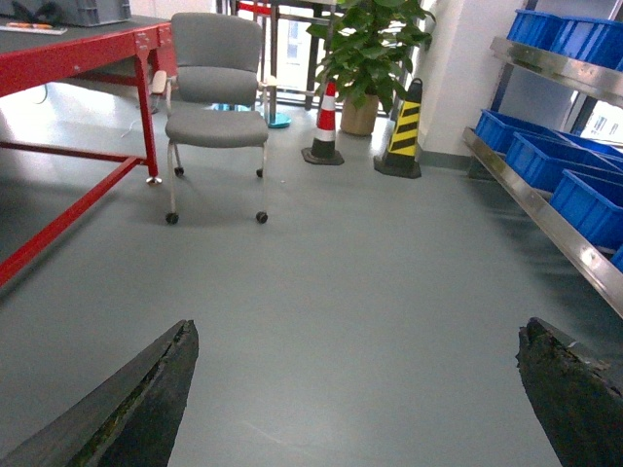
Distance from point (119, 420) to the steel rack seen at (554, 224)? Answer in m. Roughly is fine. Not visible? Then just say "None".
About 1.9 m.
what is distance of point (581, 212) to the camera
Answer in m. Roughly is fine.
About 1.6 m.
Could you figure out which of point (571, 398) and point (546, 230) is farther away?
Point (546, 230).
